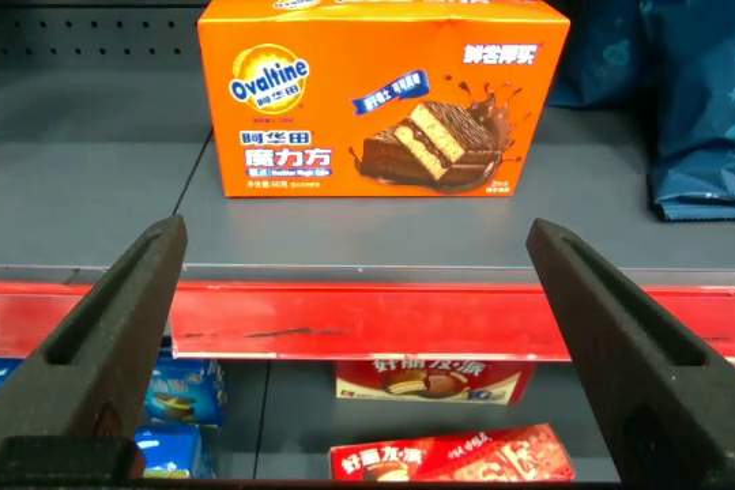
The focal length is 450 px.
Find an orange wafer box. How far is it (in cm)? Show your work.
Position in the image: (380, 94)
Edge pixels: (210, 98), (543, 98)
Span in the image = 543 - 210 = 333 px
Physical span ≈ 18.3 cm
Depth = focal length × physical span / span in the image = 450 × 18.3 / 333 = 24.7 cm
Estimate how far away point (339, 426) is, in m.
0.581
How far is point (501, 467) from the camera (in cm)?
46.0
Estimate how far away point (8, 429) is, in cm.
6.2
